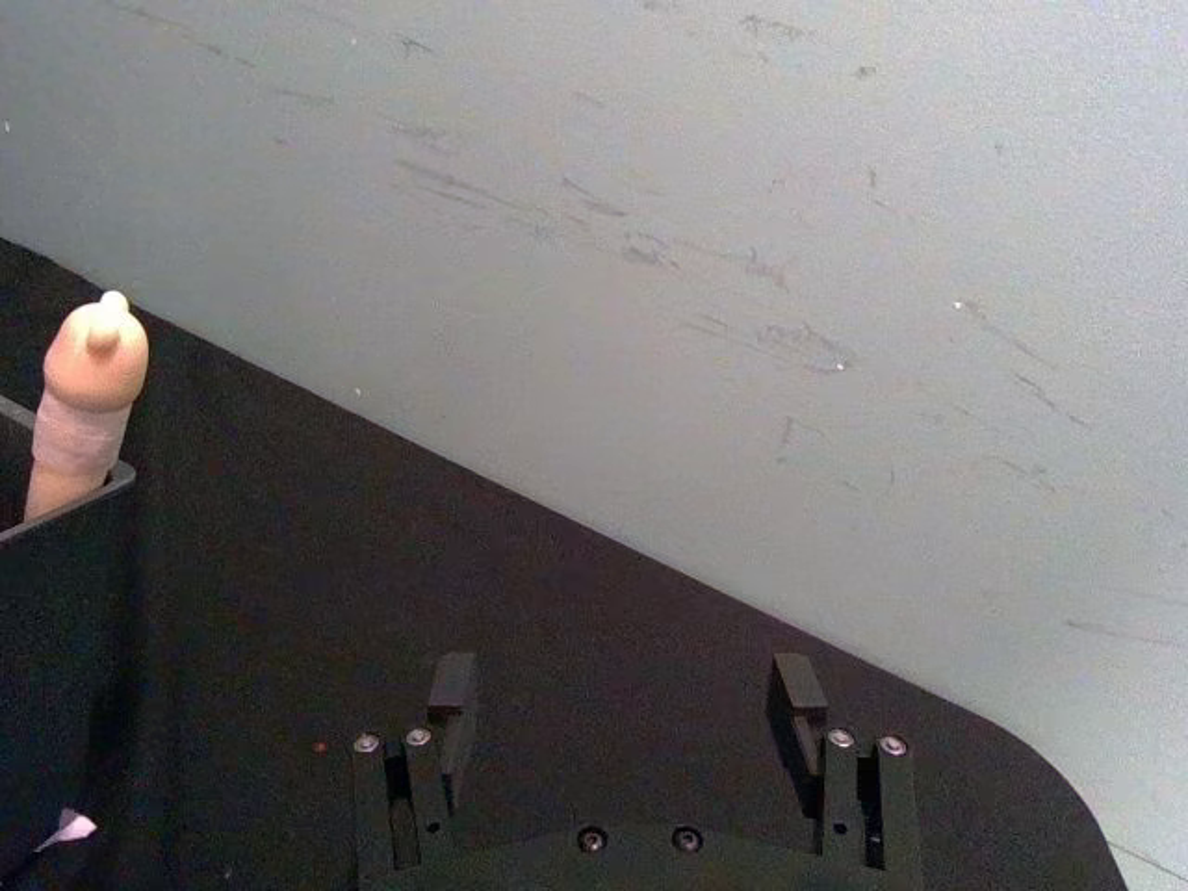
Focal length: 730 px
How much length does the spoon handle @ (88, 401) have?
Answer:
4.6 centimeters end to end.
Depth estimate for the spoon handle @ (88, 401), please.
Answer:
Approximately 14.3 centimeters.
